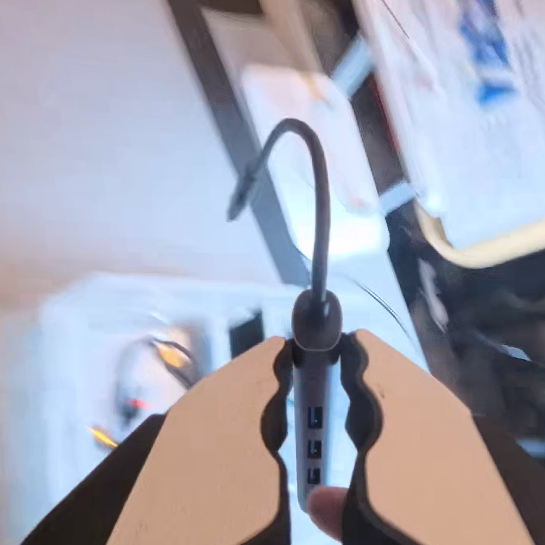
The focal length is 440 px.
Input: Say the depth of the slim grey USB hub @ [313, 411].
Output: I'd estimate 14.3 cm.
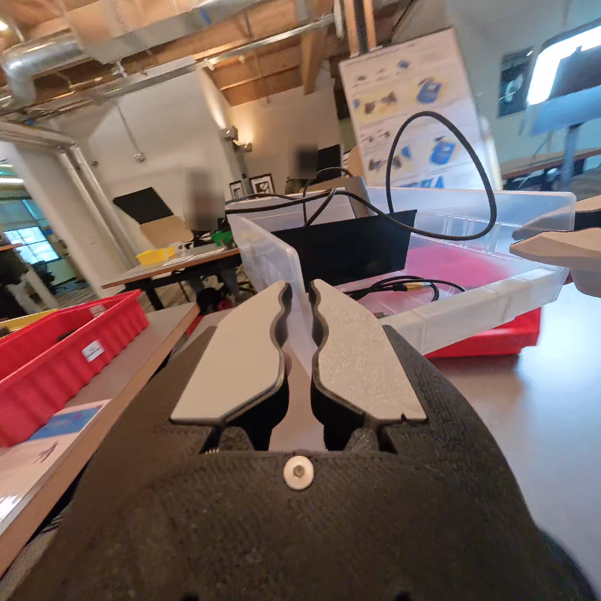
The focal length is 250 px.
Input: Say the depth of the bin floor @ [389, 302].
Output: I'd estimate 27.0 cm.
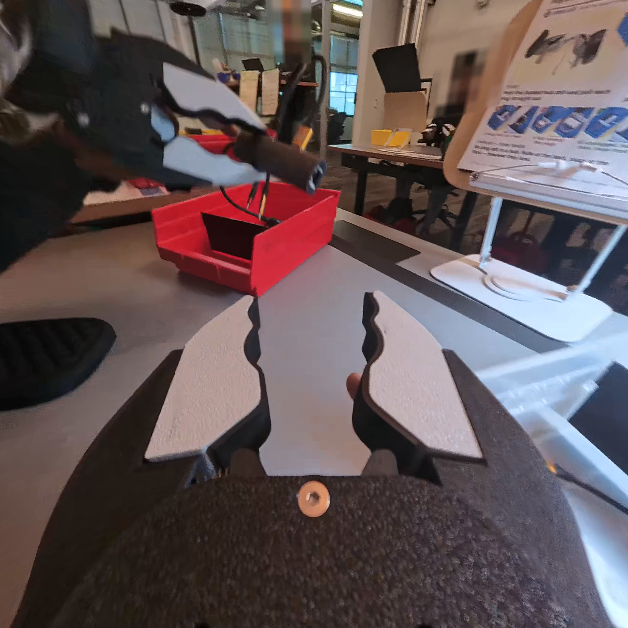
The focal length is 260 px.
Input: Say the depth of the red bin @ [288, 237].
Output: I'd estimate 42.0 cm.
